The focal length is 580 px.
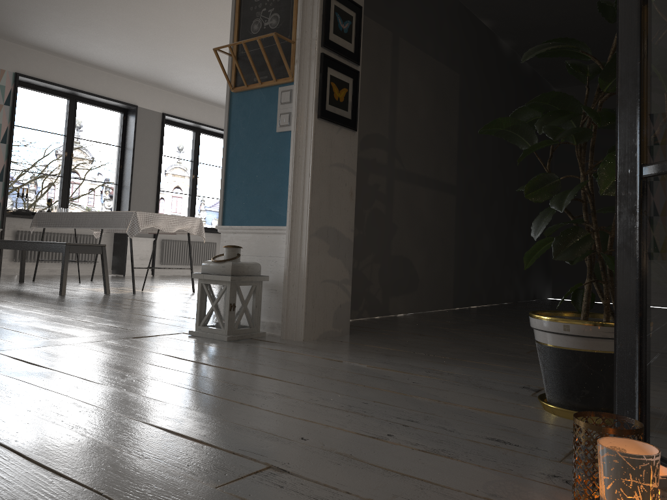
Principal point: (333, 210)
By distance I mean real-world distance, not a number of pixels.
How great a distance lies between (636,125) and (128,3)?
592 cm

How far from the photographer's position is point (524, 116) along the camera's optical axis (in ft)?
7.41

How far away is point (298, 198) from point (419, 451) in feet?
6.14

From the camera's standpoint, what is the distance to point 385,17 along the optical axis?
4517 millimetres

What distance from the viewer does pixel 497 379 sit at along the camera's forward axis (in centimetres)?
223

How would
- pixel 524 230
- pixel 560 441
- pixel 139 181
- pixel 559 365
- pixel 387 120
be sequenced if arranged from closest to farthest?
pixel 560 441 → pixel 559 365 → pixel 387 120 → pixel 524 230 → pixel 139 181

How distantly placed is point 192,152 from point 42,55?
295 centimetres

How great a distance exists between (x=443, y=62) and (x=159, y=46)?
152 inches

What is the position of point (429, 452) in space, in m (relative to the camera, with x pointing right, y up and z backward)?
(0.22, -0.56, -1.35)

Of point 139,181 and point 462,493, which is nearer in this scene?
point 462,493

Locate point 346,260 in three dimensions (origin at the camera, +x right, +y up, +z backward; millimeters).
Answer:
(72, -282, -3288)

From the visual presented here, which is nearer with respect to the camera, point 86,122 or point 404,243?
point 404,243

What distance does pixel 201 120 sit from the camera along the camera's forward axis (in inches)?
392

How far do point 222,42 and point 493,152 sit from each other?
11.5 feet

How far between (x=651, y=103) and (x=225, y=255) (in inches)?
88.9

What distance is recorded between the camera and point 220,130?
33.7ft

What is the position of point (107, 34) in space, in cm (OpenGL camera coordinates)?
(-273, 214, -697)

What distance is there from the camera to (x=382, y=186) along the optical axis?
445cm

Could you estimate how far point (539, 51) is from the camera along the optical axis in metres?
1.79

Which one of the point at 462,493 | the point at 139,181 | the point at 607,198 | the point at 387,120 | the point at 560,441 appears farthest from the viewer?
the point at 139,181

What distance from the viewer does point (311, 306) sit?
303 cm

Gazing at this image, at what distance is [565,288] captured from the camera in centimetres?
797

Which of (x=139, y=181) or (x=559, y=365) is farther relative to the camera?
(x=139, y=181)
